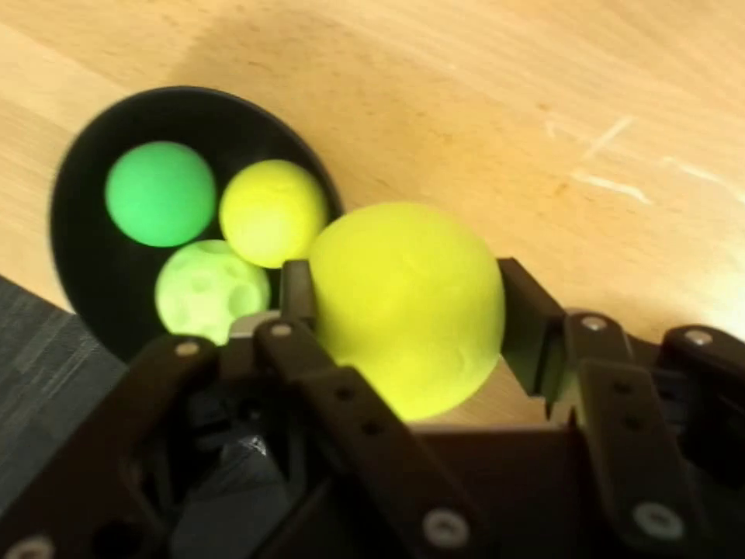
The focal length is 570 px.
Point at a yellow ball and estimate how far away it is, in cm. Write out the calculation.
Location: (272, 204)
Opposite edges: (244, 259), (299, 166)
Apparent size = sqrt((299 - 244)**2 + (259 - 166)**2) = 108 px
True size ~ 5.7 cm
Depth = focal length * true size / apparent size = 570 * 5.7 / 108 = 30.1 cm
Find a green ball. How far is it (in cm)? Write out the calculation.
Location: (158, 183)
Opposite edges: (105, 194), (216, 194)
Apparent size = 216 - 105 = 111 px
True size ~ 5.8 cm
Depth = focal length * true size / apparent size = 570 * 5.8 / 111 = 29.8 cm
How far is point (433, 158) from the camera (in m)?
0.318
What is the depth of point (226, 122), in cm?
32.3
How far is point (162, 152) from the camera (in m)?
0.300
